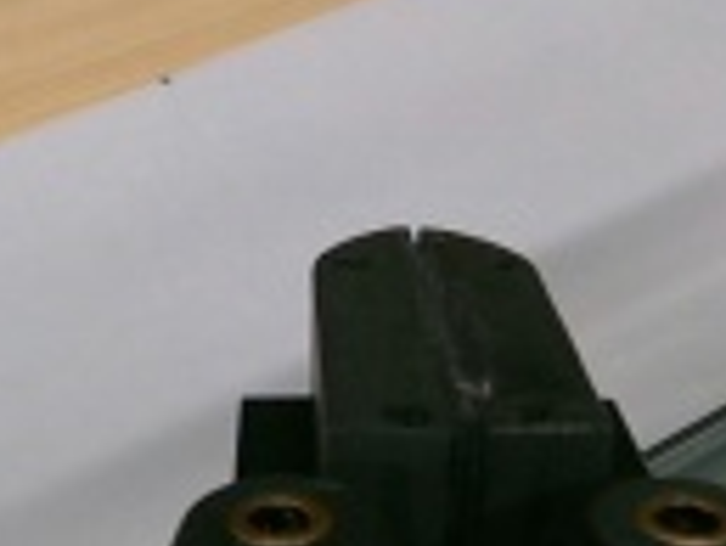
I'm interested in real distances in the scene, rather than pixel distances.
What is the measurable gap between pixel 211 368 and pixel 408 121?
86mm

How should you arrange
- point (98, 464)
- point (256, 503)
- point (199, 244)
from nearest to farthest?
point (256, 503) → point (98, 464) → point (199, 244)

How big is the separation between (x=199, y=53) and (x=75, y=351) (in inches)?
4.24

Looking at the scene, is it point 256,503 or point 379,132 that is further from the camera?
point 379,132

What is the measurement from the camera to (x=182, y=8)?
35.9 cm

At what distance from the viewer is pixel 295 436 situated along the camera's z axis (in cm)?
9.4

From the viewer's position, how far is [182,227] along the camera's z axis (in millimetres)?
301

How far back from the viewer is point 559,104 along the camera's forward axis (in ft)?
1.07

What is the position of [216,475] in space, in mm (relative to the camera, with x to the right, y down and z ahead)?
(-33, 46, 273)

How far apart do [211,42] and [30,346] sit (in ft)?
0.38

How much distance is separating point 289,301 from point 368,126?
54 millimetres

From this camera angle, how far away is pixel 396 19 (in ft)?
1.10

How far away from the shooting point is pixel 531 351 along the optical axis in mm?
94

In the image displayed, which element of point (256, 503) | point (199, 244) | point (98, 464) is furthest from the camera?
point (199, 244)

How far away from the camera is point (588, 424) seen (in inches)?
3.31

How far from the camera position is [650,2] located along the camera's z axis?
34.5 centimetres

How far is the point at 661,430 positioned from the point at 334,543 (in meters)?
0.23

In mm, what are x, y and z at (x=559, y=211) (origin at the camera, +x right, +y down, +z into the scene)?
(50, -15, 313)

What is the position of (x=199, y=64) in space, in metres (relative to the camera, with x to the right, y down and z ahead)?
(-0.043, -0.054, 0.324)

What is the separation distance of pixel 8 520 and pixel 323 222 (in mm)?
104

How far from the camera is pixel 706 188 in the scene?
0.32 meters

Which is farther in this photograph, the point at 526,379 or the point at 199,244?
the point at 199,244
